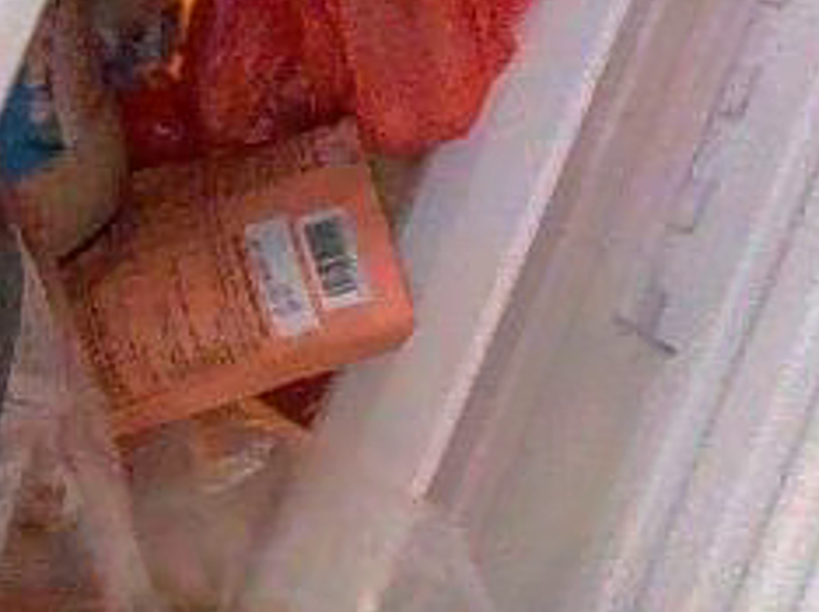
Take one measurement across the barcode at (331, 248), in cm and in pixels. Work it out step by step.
Actual span ~ 2.2 cm
Edges: (320, 213), (351, 306)
Span in pixels = sqrt((351 - 320)**2 + (306 - 213)**2) = 98 px
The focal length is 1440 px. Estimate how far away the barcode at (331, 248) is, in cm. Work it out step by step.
Depth = focal length * actual span / span in pixels = 1440 * 2.2 / 98 = 32.3 cm
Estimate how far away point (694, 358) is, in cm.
57.5
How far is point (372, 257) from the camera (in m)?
0.324
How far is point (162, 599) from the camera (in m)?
0.336
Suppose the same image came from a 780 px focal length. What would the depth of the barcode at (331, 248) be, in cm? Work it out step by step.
Depth = focal length * actual span / span in pixels = 780 * 2.2 / 98 = 17.5 cm
